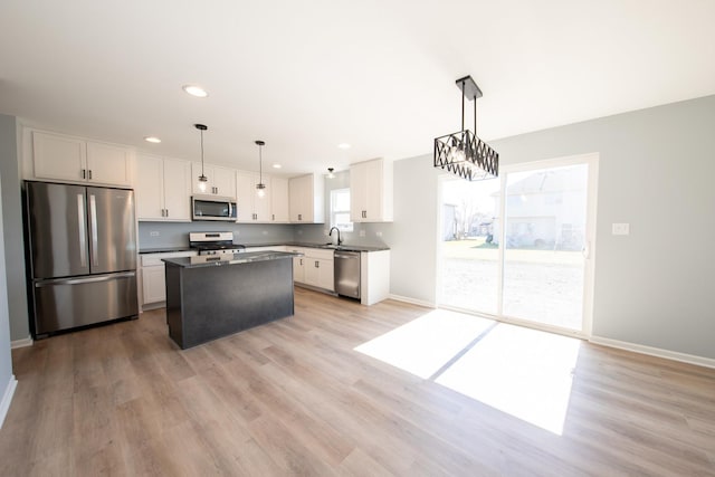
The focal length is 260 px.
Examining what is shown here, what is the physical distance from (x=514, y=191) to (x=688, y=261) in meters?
1.67

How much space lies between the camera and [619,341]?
2.75 m

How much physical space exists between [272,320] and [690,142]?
4.83 meters

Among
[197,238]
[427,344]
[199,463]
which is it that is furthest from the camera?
[197,238]

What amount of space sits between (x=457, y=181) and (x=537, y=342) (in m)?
2.35

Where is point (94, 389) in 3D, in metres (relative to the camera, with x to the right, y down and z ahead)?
(-2.10, 1.20, 2.05)

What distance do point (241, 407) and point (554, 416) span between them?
2.21 metres

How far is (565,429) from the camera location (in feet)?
5.47

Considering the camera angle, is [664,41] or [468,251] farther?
[468,251]

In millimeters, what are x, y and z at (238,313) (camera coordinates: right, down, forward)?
(-1450, 912, 3143)

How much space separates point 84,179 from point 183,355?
8.80 ft

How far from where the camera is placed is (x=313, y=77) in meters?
2.00

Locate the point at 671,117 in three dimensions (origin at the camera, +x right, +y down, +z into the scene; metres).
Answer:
(2.99, -1.15, 2.45)

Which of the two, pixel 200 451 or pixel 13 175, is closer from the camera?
pixel 200 451

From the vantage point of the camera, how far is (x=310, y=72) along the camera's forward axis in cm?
193

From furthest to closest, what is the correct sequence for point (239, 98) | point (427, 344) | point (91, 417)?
1. point (427, 344)
2. point (239, 98)
3. point (91, 417)

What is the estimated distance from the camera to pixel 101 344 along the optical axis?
284 centimetres

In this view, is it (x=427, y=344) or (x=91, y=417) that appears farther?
(x=427, y=344)

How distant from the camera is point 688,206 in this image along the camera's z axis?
7.92 feet

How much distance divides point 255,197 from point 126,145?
6.92ft

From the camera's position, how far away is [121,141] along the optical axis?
11.3ft

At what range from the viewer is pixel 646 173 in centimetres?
258

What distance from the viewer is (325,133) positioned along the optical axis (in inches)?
126
